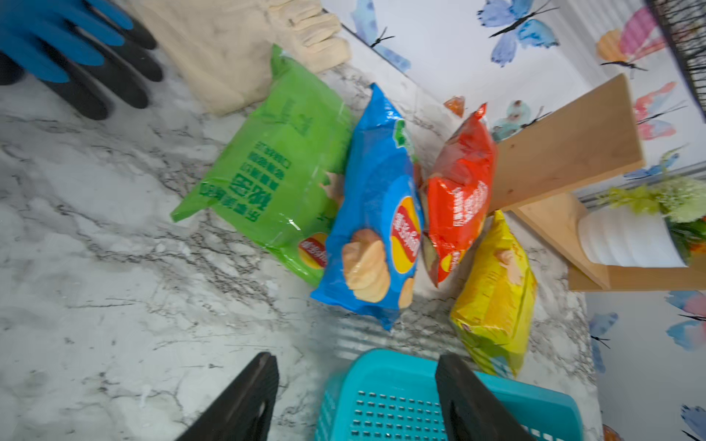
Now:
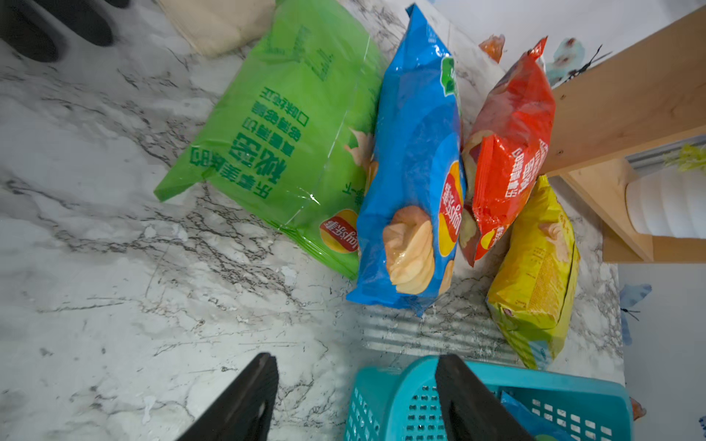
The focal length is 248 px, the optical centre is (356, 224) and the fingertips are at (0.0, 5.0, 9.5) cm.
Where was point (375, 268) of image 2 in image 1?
[334, 275]
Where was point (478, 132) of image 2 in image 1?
[433, 173]
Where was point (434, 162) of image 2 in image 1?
[385, 197]
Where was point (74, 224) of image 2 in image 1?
[102, 239]
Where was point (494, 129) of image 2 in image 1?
[442, 172]
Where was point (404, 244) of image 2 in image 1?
[359, 257]
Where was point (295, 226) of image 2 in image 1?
[278, 245]
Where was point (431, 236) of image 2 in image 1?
[384, 253]
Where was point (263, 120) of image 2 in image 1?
[256, 164]
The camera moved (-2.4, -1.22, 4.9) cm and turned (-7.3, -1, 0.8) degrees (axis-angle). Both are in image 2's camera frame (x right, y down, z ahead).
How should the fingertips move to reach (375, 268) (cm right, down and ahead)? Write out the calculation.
Same point in image 1: (334, 275)
Lens distortion: small
With the camera's turn undone = (334, 275) rotated by (7.3, 1, -0.8) degrees = (339, 243)
Shift in x = 339 - 375 = -36 px
Pixels from centre = 339 - 356 = -17 px
Depth = (focal length · move right - pixels from centre · move ahead) / shift = (248 · (-2.4) - (-17) · 4.9) / (-36) = (-595.2 - (-83.3)) / (-36) = -511.9 / (-36) = 14.2 cm
Right of the camera = (x - centre x) · depth / focal length = (375 - 356) · 14.2 / 248 = 1.1 cm
Down from the camera = (y - centre y) · depth / focal length = (268 - 224) · 14.2 / 248 = 2.5 cm
From the fingertips = (right, down, depth) - fingertips = (1.1, 2.5, 14.2) - (0.0, 5.0, 9.5) = (1.1, -2.5, 4.7) cm
If I closed now, would that point be between the fingertips? no
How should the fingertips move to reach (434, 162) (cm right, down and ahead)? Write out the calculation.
Same point in image 1: (385, 197)
Lens distortion: small
With the camera's turn undone = (385, 197) rotated by (7.3, 1, -0.8) degrees = (389, 164)
Shift in x = 389 - 434 = -45 px
Pixels from centre = 389 - 356 = 33 px
Depth = (focal length · move right - pixels from centre · move ahead) / shift = (248 · (-2.4) - 33 · 4.9) / (-45) = (-595.2 - 161.7) / (-45) = -756.9 / (-45) = 16.8 cm
Right of the camera ≈ 5.3 cm
Down from the camera ≈ -4.0 cm
From the fingertips = (right, down, depth) - fingertips = (5.3, -4.0, 16.8) - (0.0, 5.0, 9.5) = (5.3, -9.0, 7.3) cm
If I closed now, would that point be between the fingertips? no
